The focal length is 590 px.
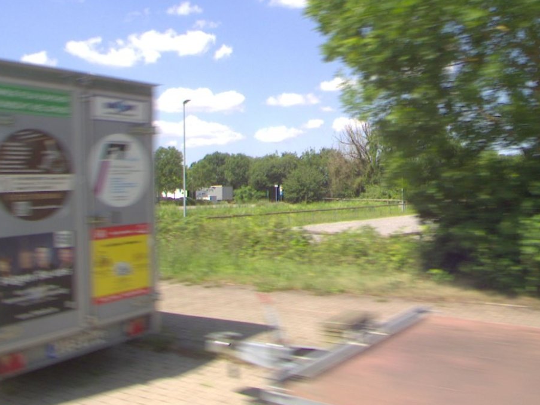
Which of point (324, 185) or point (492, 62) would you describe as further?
point (324, 185)

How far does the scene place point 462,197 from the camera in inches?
334

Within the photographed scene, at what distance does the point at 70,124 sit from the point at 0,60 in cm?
67

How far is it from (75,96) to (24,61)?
1.59 feet

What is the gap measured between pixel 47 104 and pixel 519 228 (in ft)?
19.1

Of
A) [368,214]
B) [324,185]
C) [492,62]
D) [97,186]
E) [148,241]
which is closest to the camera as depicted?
[97,186]

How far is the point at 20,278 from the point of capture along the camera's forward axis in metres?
4.37

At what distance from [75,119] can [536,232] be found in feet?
16.1

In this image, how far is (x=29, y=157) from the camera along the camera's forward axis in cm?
440

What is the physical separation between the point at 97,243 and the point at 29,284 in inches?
25.2

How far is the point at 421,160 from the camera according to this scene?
9.99 metres

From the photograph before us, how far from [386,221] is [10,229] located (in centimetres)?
4174

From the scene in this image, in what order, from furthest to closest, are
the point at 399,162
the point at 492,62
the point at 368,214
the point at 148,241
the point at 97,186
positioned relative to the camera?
the point at 368,214
the point at 399,162
the point at 492,62
the point at 148,241
the point at 97,186

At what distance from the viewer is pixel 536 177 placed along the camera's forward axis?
763 centimetres

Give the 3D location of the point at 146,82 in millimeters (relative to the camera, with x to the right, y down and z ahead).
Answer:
(-1028, -977, 5125)

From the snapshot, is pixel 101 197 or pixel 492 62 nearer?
pixel 101 197

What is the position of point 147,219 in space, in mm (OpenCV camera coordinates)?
(-1062, 145, 5301)

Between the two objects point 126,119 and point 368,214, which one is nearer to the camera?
point 126,119

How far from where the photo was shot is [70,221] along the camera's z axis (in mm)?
4680

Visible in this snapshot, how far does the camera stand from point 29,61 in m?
4.27

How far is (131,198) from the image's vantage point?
16.9 ft

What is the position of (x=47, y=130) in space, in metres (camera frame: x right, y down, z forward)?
(-1.62, -0.51, 4.51)

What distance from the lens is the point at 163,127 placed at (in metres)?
5.09
